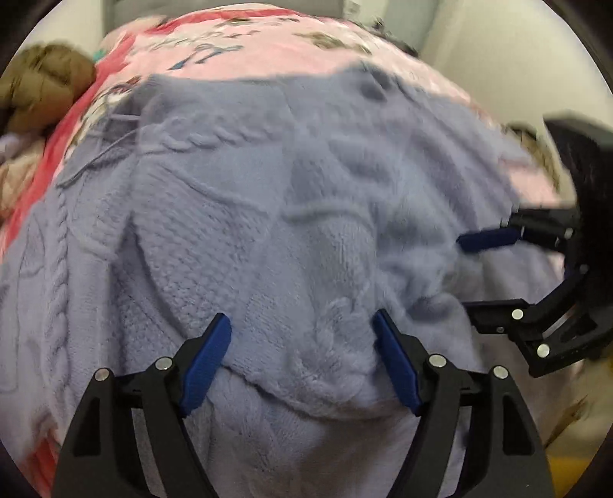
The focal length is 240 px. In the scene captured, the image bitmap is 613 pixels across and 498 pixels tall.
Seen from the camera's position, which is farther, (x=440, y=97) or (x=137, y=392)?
(x=440, y=97)

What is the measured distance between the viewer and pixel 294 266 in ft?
0.393

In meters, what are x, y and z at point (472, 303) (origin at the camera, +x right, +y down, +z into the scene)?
(0.092, 0.025, 0.103)

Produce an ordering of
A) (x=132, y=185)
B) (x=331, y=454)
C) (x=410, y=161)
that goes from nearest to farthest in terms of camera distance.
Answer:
1. (x=331, y=454)
2. (x=132, y=185)
3. (x=410, y=161)

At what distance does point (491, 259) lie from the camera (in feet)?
0.551

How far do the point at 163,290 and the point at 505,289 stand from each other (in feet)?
0.855

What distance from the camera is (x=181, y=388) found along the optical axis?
61mm

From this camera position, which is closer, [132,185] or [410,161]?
[132,185]

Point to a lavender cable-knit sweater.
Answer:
(291, 215)

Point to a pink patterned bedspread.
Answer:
(245,53)

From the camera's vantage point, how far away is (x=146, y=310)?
0.111 meters

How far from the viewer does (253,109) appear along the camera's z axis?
0.166 meters

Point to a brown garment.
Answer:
(42, 84)

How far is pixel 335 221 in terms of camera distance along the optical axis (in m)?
0.121

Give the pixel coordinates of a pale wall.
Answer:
(498, 49)

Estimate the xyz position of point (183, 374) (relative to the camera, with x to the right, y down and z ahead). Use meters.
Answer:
(-0.041, 0.040, 0.066)

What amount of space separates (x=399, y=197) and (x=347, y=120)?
0.332 feet

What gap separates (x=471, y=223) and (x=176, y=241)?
9.07 inches

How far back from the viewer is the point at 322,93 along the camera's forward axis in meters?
0.200

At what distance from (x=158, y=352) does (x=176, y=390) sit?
6.0cm

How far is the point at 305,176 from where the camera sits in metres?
0.140
